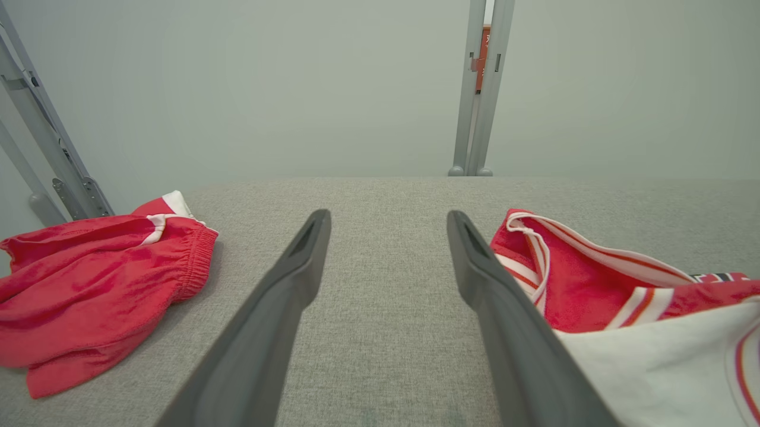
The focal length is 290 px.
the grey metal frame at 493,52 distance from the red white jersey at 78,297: 71 cm
